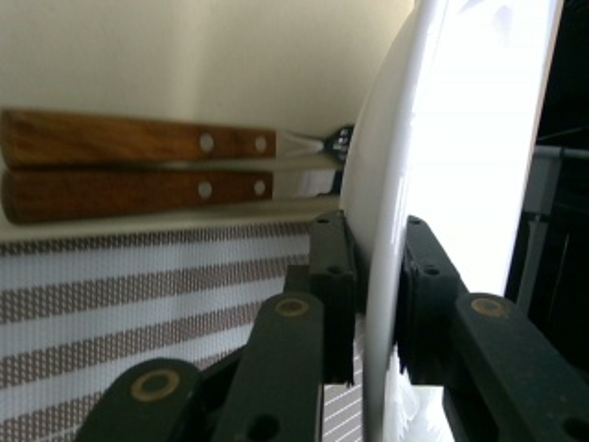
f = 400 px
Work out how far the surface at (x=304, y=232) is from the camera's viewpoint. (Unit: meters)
0.226

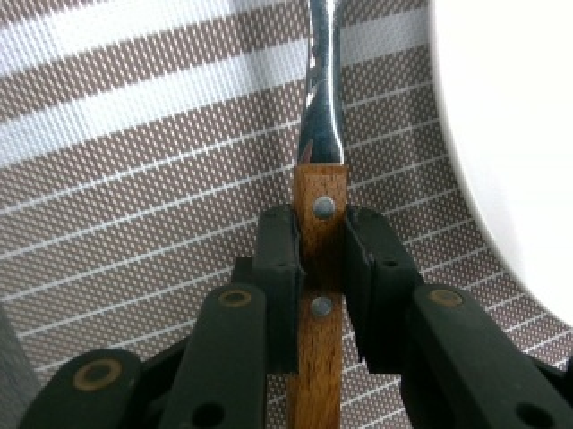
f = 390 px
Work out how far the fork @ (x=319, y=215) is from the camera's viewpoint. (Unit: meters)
0.093

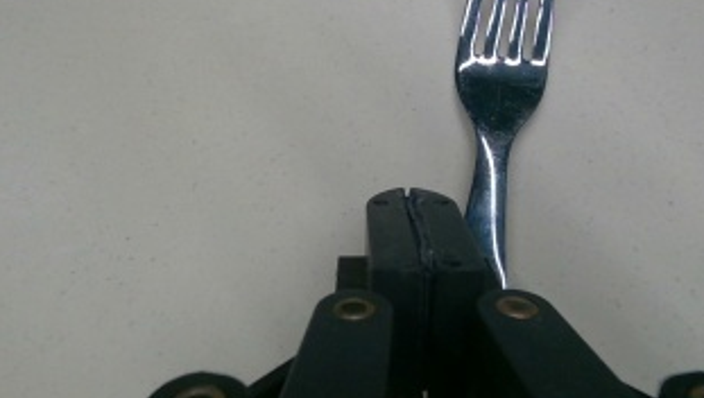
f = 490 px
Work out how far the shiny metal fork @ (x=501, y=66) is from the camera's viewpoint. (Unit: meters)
0.131

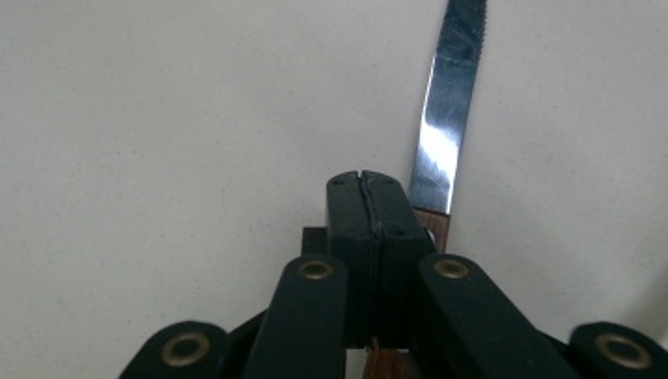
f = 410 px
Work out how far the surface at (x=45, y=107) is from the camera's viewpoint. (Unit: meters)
0.145

